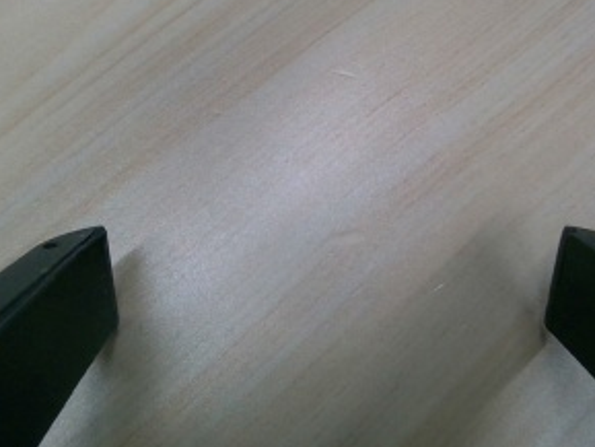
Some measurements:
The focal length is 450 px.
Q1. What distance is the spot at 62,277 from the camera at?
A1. 0.069 metres

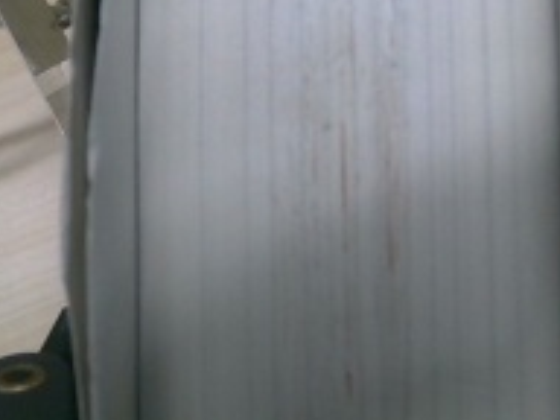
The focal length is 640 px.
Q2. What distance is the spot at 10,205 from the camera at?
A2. 0.287 metres

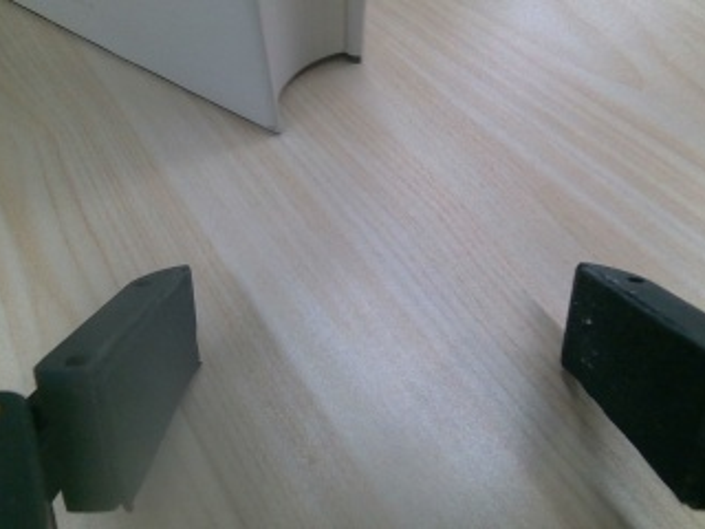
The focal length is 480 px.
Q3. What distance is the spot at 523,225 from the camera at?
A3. 0.121 metres

